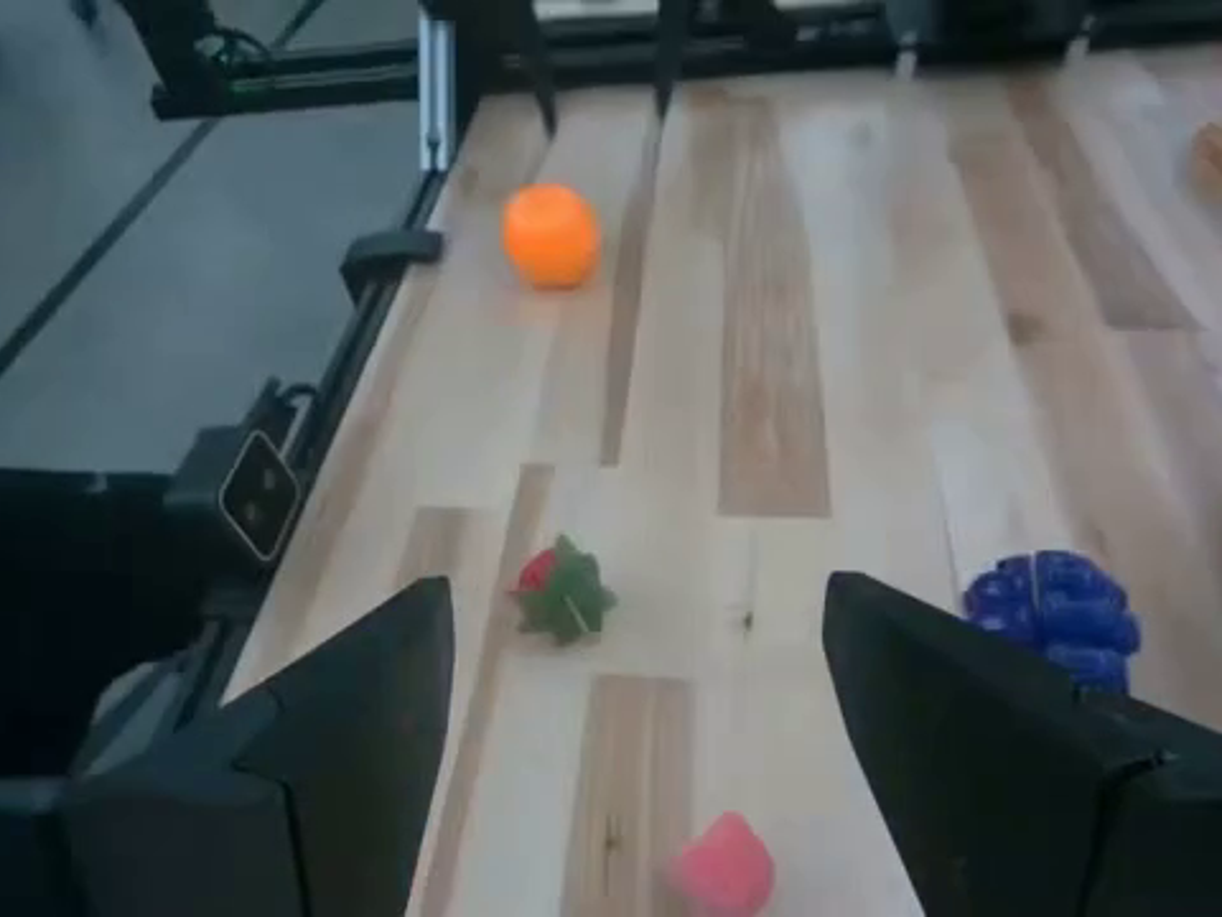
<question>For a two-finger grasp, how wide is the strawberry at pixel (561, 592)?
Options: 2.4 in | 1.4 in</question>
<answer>1.4 in</answer>
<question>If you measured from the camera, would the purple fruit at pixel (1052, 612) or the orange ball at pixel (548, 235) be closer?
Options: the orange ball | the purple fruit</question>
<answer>the purple fruit</answer>
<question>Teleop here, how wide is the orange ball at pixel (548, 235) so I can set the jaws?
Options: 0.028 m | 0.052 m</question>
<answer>0.052 m</answer>
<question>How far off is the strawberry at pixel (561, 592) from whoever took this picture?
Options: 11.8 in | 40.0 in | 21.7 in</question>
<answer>11.8 in</answer>
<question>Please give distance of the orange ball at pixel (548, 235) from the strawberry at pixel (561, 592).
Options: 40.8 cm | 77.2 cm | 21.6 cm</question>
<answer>21.6 cm</answer>
